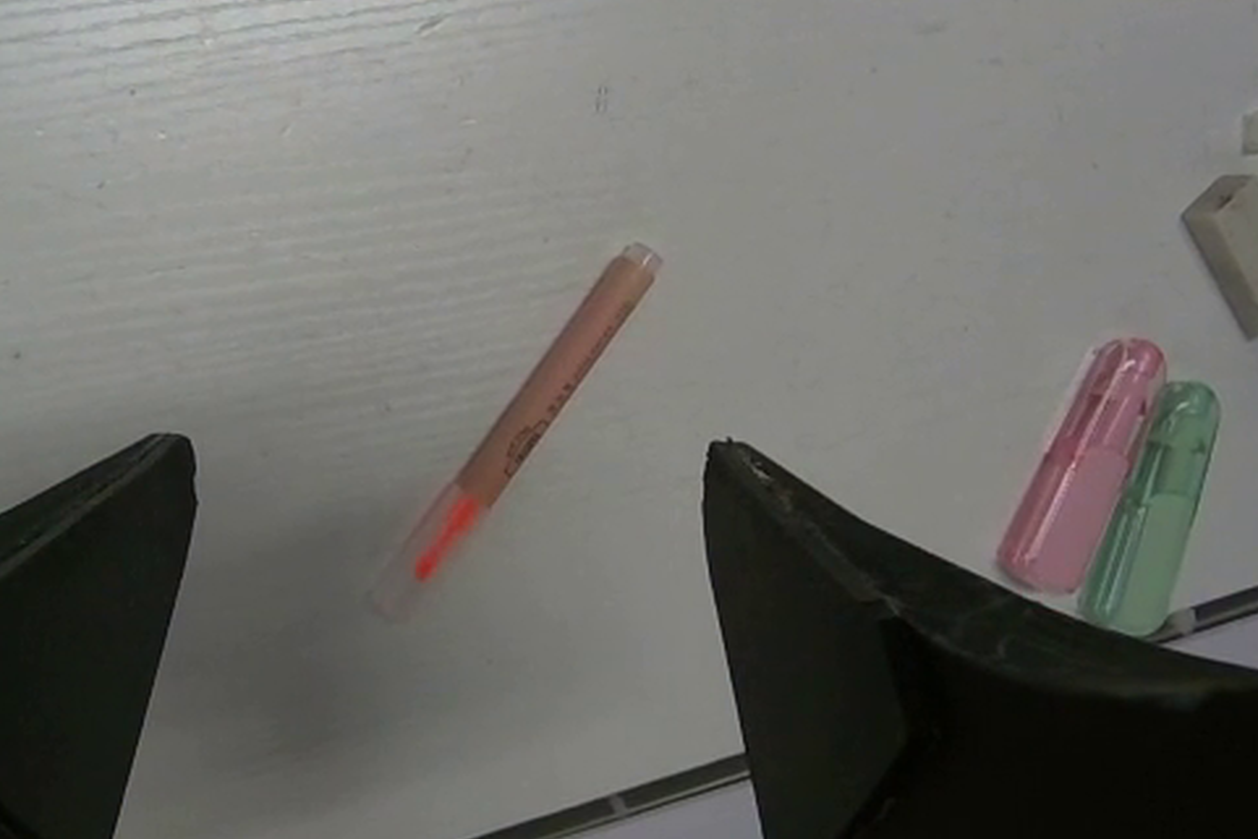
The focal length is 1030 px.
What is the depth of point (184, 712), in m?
0.269
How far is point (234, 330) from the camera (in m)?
0.256
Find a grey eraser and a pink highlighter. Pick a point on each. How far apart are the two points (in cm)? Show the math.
Grey eraser: pixel (1235, 226), depth ≈ 32.2 cm
Pink highlighter: pixel (1060, 521), depth ≈ 32.3 cm
Offset in the image plane ≈ 10.9 cm
Depth offset = 32.3 − 32.2 = 0.1 cm
Total distance = √(offset in the image plane² + depth offset²) = √(10.9² + 0.1²) = 10.9 cm
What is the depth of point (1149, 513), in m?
0.331
